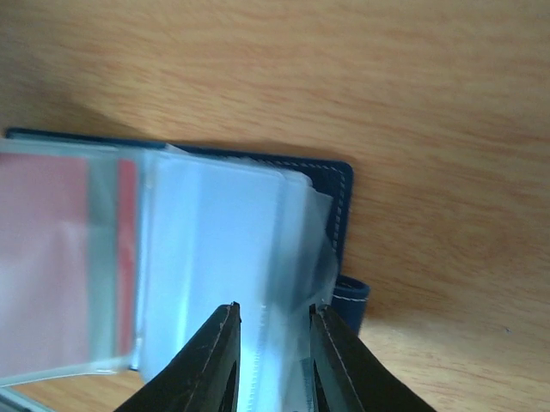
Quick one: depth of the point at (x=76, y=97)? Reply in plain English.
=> The depth is 146 mm.
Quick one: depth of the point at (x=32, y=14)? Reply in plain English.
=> The depth is 148 mm.
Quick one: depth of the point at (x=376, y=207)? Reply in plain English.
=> The depth is 117 mm.
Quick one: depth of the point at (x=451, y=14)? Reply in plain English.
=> The depth is 105 mm.
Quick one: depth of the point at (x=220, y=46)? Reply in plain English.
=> The depth is 126 mm.
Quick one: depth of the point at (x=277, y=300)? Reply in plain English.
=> The depth is 115 mm.
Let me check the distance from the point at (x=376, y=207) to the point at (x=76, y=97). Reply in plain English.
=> About 134 mm, straight-line.
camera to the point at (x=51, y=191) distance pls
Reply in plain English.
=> It's 127 mm away.
